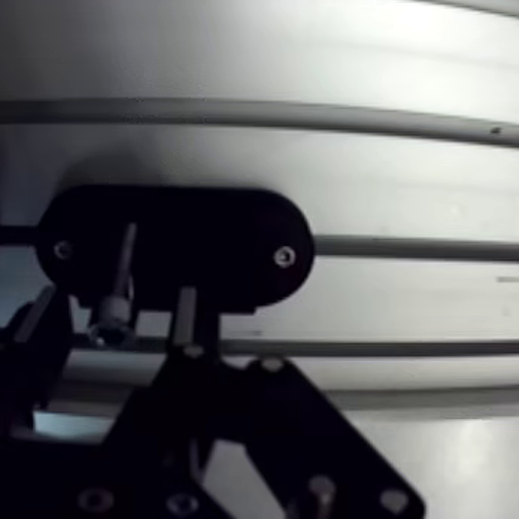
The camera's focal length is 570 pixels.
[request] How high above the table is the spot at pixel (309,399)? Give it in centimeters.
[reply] Its height is 10.4 cm.
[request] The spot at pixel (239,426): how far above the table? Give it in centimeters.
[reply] Its height is 10.2 cm.
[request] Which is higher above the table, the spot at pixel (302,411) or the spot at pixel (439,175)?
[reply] It's the spot at pixel (302,411).
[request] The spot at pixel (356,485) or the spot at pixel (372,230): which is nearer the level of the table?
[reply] The spot at pixel (372,230) is lower.
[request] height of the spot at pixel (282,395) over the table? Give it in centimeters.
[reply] It's 10.3 cm up.
